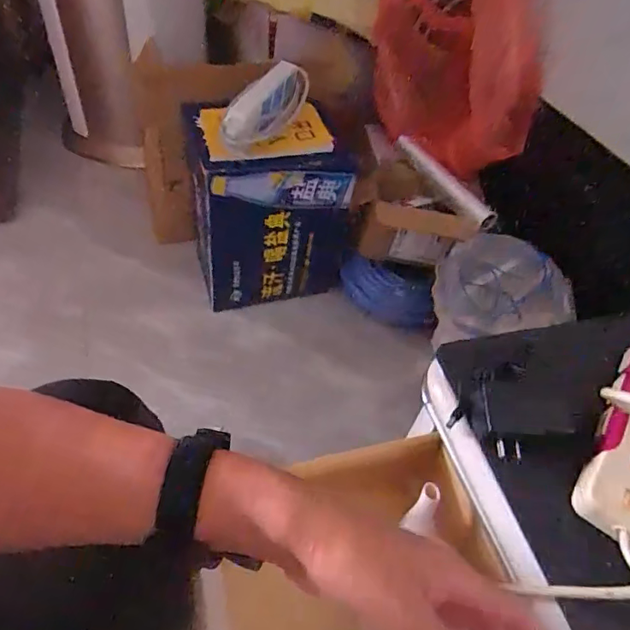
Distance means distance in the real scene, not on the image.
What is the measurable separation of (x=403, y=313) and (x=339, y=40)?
635mm

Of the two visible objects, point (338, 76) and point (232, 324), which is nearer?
point (232, 324)

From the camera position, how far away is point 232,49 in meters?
1.08

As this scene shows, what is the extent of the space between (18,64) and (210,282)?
0.78 metres

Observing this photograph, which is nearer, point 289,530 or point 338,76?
point 289,530

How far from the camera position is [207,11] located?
0.98m

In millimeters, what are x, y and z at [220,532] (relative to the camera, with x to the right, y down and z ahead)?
(-49, 111, 259)

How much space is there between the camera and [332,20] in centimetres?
107.6

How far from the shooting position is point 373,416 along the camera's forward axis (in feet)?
2.83

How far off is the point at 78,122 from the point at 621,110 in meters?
1.17

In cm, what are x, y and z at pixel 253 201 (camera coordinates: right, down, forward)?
(-9.8, -18.1, 78.0)

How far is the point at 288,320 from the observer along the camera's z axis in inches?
38.19

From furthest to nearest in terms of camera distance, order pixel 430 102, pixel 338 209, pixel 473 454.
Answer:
pixel 430 102 → pixel 338 209 → pixel 473 454

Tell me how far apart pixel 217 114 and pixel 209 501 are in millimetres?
682

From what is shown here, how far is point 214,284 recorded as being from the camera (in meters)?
0.92

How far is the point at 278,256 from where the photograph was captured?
0.88 m

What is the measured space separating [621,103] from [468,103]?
0.33 metres

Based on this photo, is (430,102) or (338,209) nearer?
(338,209)

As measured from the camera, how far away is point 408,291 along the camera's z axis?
0.92 metres

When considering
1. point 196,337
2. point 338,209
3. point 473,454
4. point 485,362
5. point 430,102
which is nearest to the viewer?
point 473,454

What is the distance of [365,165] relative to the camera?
79.2 cm

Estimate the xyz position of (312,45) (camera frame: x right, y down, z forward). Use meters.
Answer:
(-0.006, -0.613, 1.101)

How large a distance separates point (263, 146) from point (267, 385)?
41.9cm
